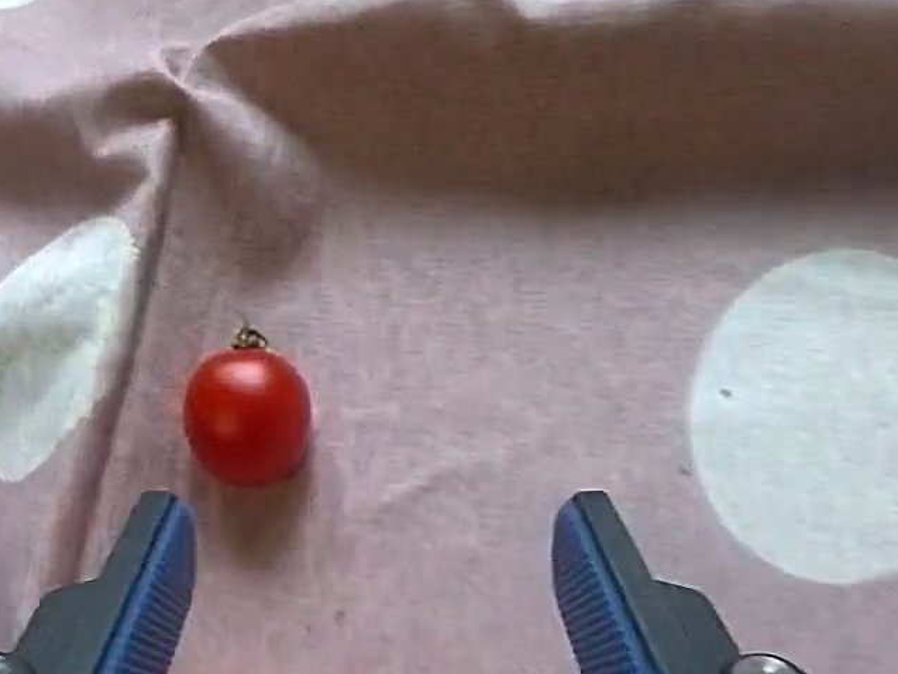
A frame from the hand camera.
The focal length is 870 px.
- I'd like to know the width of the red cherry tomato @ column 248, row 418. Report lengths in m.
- approximately 0.028m
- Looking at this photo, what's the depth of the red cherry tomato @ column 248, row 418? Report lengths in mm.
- approximately 178mm
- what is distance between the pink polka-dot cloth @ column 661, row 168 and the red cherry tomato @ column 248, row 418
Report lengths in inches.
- approximately 4.2in
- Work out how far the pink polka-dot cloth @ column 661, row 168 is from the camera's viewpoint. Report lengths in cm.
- approximately 18.8cm
